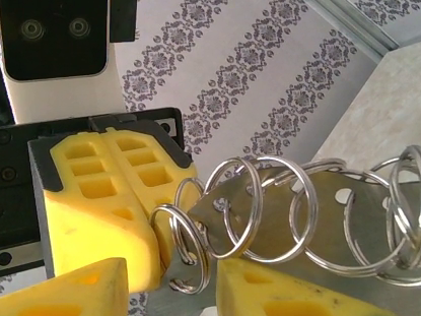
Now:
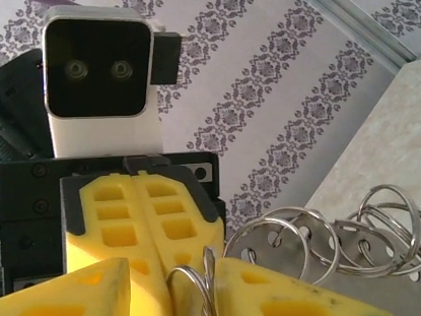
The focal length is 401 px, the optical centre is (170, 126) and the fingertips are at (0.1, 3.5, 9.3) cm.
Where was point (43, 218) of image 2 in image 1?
[11, 186]
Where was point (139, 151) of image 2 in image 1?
[102, 111]
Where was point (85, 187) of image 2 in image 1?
[55, 147]
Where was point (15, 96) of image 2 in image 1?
out of view
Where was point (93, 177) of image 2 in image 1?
[62, 137]
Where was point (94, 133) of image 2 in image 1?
[55, 96]
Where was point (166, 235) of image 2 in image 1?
[144, 183]
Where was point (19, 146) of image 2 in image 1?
out of view
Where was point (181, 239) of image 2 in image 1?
[158, 185]
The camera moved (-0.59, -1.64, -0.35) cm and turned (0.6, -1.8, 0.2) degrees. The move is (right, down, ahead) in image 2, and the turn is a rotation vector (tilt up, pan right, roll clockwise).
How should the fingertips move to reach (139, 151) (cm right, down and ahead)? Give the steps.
Same point in image 1: (102, 111)
Lens distortion: small
Corrected for the turn = (102, 111) rotated by (-0.6, 1.8, -0.2) degrees = (115, 115)
Disparity in y = 115 - 151 = -36 px
Pixels from centre = 115 - 126 = -11 px
Depth = (focal length × move down - pixels from centre × move ahead) / disparity = (401 × (-1.64) - (-11) × (-0.35)) / (-36) = (-657.64 - 3.85) / (-36) = -661.49 / (-36) = 18.4 cm
Right of the camera = (x - centre x) × depth / focal length = (139 - 170) × 18.4 / 401 = -1.4 cm
Down from the camera = (y - centre y) × depth / focal length = (151 - 126) × 18.4 / 401 = 1.1 cm
Offset = (right, down, depth) - fingertips = (-1.4, 1.1, 18.4) - (0.1, 3.5, 9.3) = (-1.5, -2.4, 9.1) cm
Between the fingers? no
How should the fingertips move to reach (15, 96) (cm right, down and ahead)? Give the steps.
Same point in image 1: out of view, so can't triangulate
Depth by eye ≈ 23.0 cm
Right of the camera = (x - centre x) × depth / focal length = (15 - 170) × 23.0 / 401 = -8.9 cm
Down from the camera = (y - centre y) × depth / focal length = (96 - 126) × 23.0 / 401 = -1.7 cm
Offset = (right, down, depth) - fingertips = (-8.9, -1.7, 23.0) - (0.1, 3.5, 9.3) = (-9.0, -5.2, 13.7) cm
Between the fingers? no
